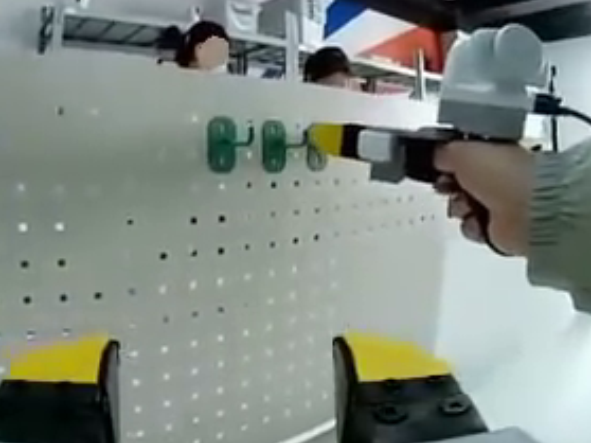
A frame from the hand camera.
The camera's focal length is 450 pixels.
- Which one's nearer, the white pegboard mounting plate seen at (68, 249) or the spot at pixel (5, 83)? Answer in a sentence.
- The spot at pixel (5, 83) is closer to the camera.
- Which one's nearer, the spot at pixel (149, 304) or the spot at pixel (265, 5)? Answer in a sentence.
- The spot at pixel (149, 304) is closer to the camera.
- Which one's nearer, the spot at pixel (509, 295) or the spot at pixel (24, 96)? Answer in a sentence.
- The spot at pixel (24, 96) is closer to the camera.
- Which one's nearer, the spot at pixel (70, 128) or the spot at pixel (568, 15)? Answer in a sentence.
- The spot at pixel (70, 128) is closer to the camera.
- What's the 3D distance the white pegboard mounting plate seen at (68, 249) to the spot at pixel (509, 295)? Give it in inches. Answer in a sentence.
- It's about 36.1 inches.
